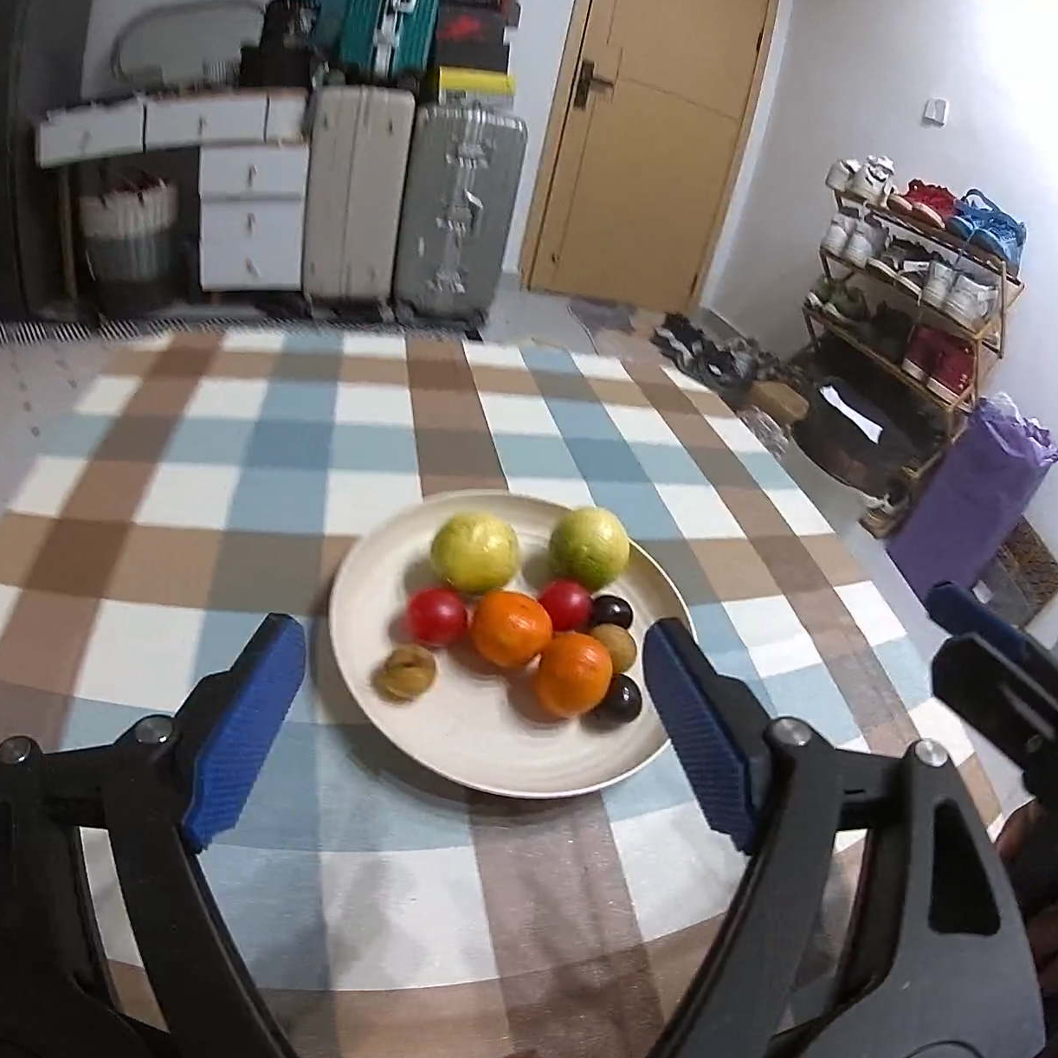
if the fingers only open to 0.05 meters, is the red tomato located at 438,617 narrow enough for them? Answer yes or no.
Yes
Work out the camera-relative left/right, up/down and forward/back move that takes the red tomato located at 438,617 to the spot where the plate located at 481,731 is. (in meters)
0.021 meters right / 0.053 meters down / 0.021 meters back
